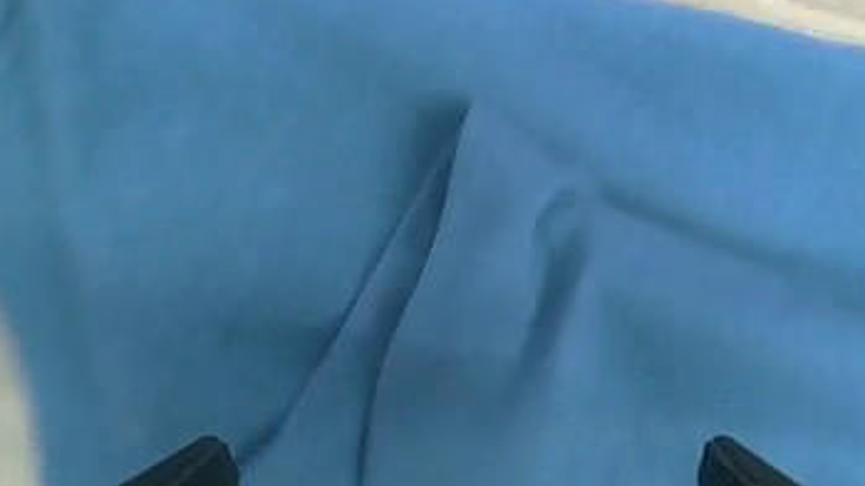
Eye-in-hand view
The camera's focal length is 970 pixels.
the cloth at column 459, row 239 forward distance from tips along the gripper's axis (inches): 2.6
